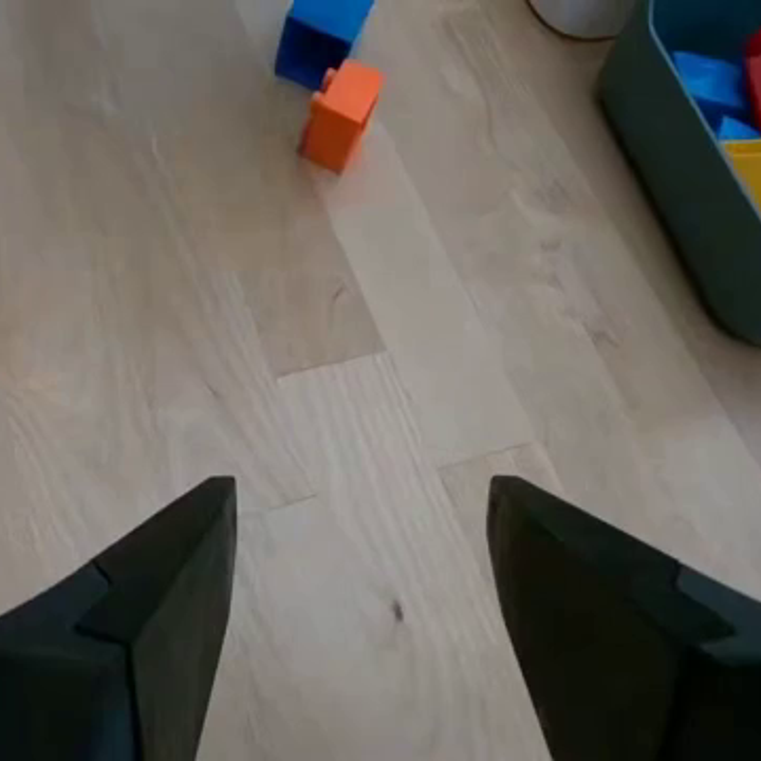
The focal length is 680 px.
Aligning the TCP with the small blue block at (713, 77) requires a shift to the right.
To be level with the orange block at (351, 83), the gripper must still advance 8.4 inches.
